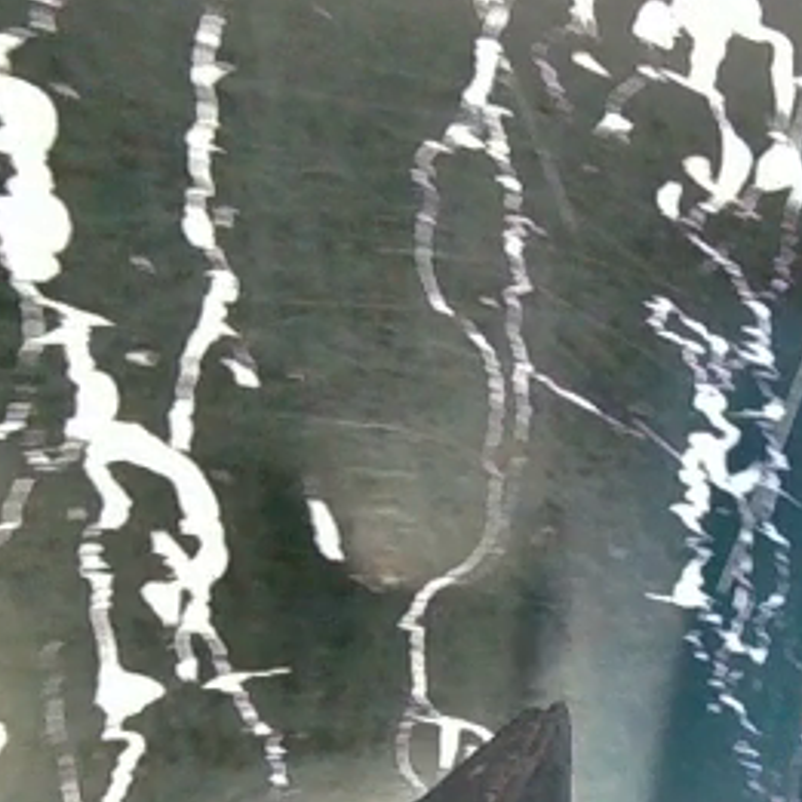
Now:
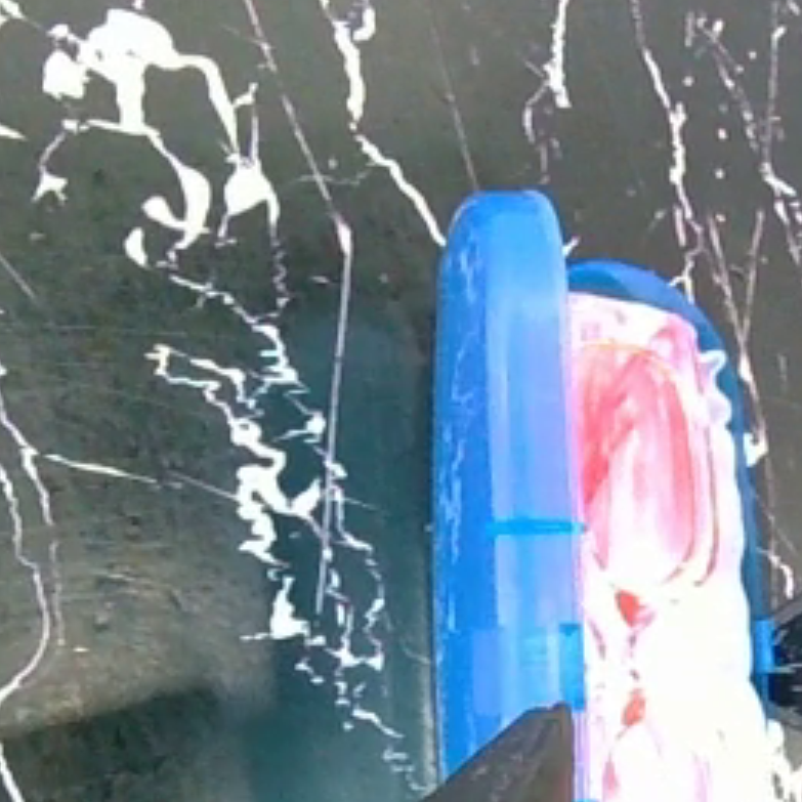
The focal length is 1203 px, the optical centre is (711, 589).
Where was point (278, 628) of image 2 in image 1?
[681, 595]
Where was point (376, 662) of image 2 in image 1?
[758, 655]
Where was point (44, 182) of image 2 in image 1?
[609, 120]
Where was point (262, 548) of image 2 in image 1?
[691, 515]
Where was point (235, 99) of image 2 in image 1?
[796, 80]
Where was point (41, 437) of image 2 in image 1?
[538, 357]
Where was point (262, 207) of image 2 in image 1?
[789, 189]
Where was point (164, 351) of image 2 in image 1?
[663, 304]
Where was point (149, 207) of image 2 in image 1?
[689, 164]
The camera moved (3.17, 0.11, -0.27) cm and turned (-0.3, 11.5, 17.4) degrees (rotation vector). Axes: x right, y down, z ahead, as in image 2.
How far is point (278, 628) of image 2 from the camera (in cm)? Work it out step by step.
Same point in image 1: (681, 595)
Lens distortion: small
With the camera's turn undone = (681, 595) rotated by (0.3, -11.5, -17.4) degrees = (441, 635)
Parallax in x = 441 - 278 = 163 px
Pixels from centre = 441 - 711 = -270 px
Depth = (focal length * move right - pixels from centre * move ahead) / parallax = (1203 * 3.17 - (-270) * (-0.27)) / 163 = (3813.51 - 72.9) / 163 = 3740.61 / 163 = 22.9 cm
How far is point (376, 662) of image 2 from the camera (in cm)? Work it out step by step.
Same point in image 1: (758, 655)
Lens distortion: small
With the camera's turn undone = (758, 655) rotated by (0.3, -11.5, -17.4) degrees = (536, 669)
Parallax in x = 536 - 376 = 160 px
Pixels from centre = 536 - 711 = -175 px
Depth = (focal length * move right - pixels from centre * move ahead) / parallax = (1203 * 3.17 - (-175) * (-0.27)) / 160 = (3813.51 - 47.25) / 160 = 3766.26 / 160 = 23.5 cm
